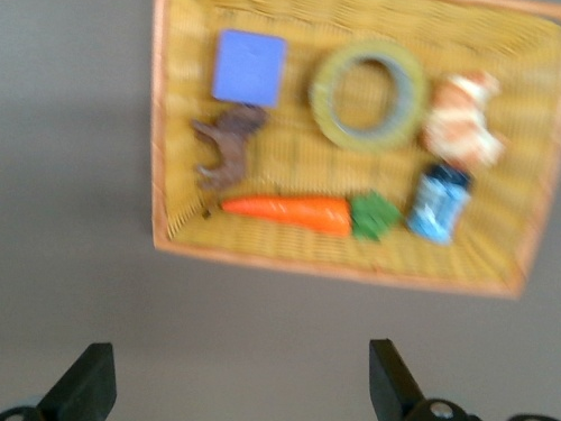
**In the tool frame, what's the up-or-down component of the offset to the brown basket seen at (534, 44) from the tool axis? (Unit: metres) Format: JSON Count up as positive.**
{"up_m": 0.170}

**The brown basket seen at (534, 44): left or right of the hand? Format: JSON**
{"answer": "right"}

**Advance the TCP 0.21 m along its approach direction: would it remain short of the brown basket seen at (534, 44)? Format: JSON**
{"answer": true}

